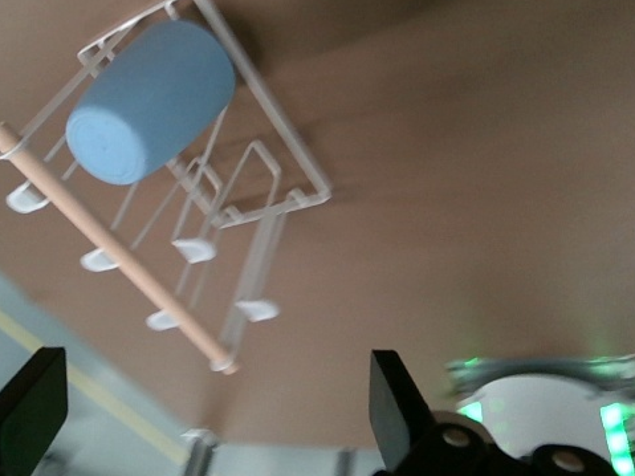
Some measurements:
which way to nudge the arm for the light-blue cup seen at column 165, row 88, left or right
left
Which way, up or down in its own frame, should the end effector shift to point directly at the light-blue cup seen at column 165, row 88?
up
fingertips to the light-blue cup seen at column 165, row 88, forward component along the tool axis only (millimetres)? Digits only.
157
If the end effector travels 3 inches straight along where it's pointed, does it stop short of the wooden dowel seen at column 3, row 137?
Yep
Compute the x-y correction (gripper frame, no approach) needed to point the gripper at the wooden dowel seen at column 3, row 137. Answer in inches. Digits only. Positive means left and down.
5.0, -2.6
